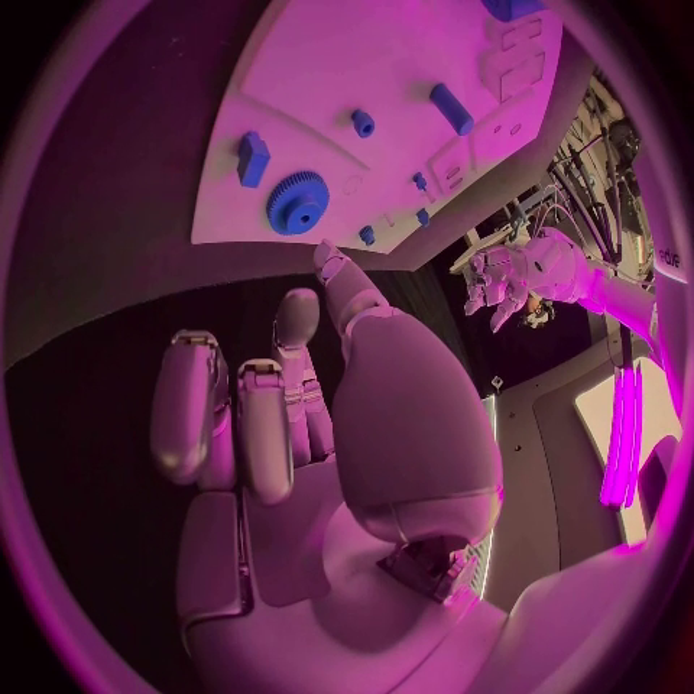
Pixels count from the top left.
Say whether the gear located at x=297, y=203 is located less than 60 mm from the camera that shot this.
No
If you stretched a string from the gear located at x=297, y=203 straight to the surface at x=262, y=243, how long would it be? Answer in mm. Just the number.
72
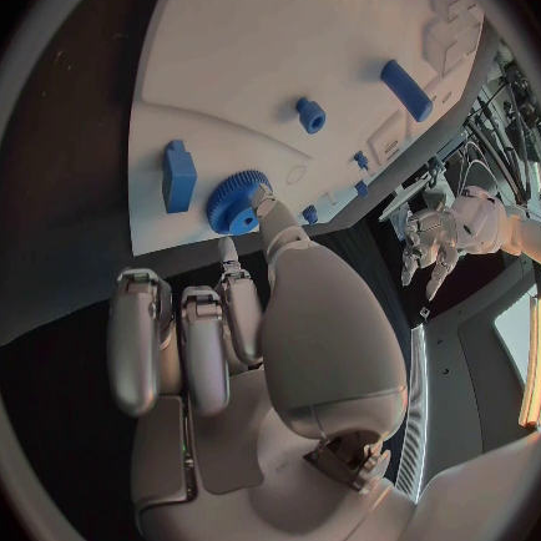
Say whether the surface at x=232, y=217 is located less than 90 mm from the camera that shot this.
No
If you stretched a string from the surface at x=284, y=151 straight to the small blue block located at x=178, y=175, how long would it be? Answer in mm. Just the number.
89
